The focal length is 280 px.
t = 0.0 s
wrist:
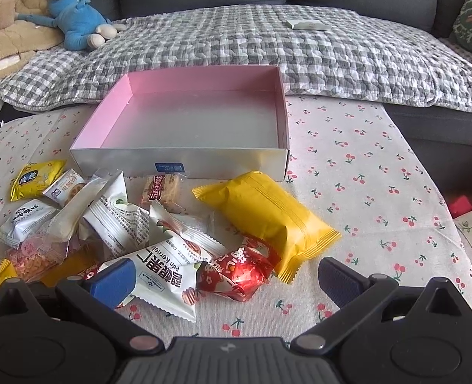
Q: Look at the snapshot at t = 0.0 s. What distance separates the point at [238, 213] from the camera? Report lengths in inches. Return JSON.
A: {"value_in": 9.4}
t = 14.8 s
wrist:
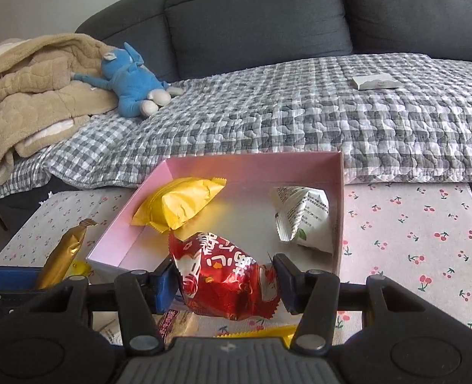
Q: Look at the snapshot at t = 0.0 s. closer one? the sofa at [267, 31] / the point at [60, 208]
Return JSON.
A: {"value": "point at [60, 208]"}
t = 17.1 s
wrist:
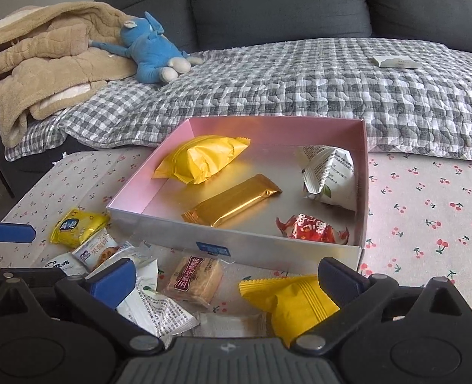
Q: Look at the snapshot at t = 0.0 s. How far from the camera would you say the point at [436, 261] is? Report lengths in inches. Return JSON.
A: {"value_in": 8.8}
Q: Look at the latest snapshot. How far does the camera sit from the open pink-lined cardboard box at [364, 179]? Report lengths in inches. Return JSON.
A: {"value_in": 9.9}
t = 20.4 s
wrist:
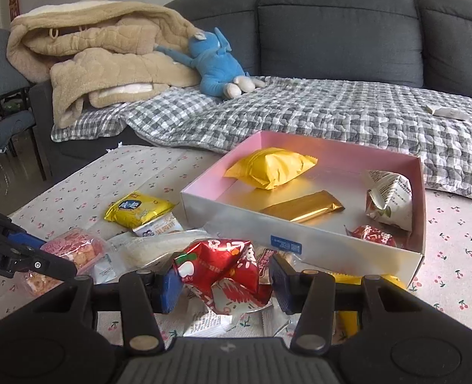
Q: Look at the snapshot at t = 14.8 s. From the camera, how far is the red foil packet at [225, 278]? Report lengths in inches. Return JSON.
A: {"value_in": 4.6}
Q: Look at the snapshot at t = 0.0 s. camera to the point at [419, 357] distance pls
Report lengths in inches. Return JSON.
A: {"value_in": 1.7}
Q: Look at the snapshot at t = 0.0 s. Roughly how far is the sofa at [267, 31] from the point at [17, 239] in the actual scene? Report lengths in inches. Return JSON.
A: {"value_in": 20.6}
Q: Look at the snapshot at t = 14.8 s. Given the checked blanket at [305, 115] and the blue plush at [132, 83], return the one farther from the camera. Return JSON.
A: {"value": "blue plush"}
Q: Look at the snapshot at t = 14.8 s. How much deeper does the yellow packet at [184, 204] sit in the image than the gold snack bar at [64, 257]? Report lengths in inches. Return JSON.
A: {"value_in": 6.7}
